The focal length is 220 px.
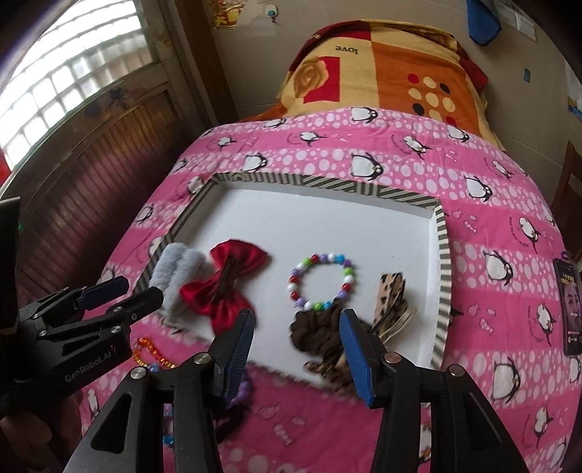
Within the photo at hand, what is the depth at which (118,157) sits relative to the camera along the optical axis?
0.39 metres

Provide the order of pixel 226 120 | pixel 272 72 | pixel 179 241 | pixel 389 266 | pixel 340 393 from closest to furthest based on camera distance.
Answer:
pixel 340 393 → pixel 389 266 → pixel 179 241 → pixel 272 72 → pixel 226 120

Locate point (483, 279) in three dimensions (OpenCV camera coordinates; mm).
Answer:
(227, 26, 195)

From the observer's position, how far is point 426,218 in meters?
0.25

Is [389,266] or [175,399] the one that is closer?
[175,399]

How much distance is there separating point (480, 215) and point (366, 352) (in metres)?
0.30

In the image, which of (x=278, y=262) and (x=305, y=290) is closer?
(x=305, y=290)

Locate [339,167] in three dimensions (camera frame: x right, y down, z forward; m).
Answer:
(0.074, -0.142, 0.326)

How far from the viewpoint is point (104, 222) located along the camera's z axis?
39.1 cm

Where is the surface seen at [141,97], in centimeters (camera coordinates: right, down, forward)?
(-39.1, -41.5, 36.5)

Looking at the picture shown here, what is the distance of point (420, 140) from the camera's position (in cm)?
31.3

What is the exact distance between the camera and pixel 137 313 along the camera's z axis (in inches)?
5.02

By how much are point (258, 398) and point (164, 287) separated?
0.492ft

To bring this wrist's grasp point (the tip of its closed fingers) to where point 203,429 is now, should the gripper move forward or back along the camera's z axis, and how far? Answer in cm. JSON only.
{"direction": "back", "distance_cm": 8.5}

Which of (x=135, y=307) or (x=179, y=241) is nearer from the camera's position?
(x=135, y=307)

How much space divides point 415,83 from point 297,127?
298 mm

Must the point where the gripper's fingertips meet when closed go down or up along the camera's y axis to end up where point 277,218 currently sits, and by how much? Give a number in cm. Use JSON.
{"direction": "up", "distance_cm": 8.9}

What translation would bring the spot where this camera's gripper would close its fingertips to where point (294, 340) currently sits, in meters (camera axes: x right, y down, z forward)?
(0.000, 0.035, 0.057)

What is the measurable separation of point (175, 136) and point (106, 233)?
1.153 feet

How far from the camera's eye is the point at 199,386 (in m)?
0.06

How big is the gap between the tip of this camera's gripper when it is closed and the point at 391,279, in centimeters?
10.3

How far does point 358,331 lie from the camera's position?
97 mm

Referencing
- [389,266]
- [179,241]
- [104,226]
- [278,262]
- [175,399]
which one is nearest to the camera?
[175,399]

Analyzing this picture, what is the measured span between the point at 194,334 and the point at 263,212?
7.15 inches

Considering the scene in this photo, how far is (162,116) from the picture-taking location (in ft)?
1.52

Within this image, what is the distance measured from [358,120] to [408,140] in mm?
99

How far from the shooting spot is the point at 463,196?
256 mm
